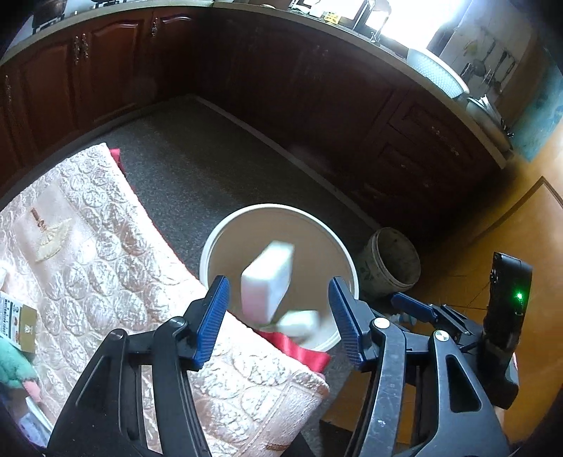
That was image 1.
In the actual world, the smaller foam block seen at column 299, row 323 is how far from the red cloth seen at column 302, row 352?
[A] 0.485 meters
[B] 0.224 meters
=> B
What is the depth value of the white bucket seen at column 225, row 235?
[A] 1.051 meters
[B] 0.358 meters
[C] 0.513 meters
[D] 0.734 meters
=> B
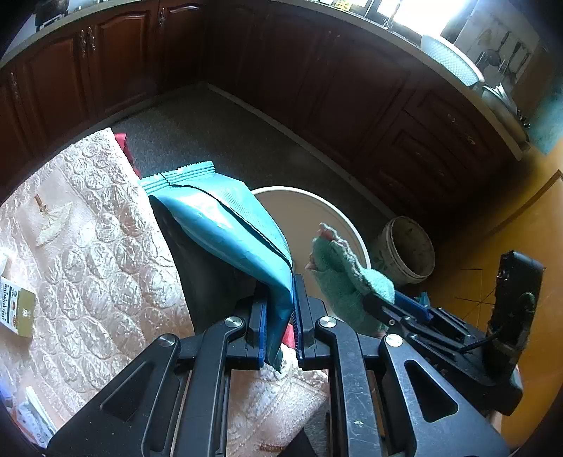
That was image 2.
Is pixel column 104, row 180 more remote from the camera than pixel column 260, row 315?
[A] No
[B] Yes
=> B
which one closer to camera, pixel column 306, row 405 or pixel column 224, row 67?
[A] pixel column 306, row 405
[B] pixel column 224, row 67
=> A
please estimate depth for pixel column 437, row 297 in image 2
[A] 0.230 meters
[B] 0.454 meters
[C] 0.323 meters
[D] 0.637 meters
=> D
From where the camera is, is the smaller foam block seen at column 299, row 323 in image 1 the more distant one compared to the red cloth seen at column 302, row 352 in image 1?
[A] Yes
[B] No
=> A
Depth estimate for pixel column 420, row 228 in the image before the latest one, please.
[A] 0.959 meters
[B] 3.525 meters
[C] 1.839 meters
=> A
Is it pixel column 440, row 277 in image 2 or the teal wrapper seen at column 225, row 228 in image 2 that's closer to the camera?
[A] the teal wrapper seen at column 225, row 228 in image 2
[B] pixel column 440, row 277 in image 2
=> A
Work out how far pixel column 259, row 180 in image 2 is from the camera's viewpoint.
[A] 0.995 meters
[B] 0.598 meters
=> A
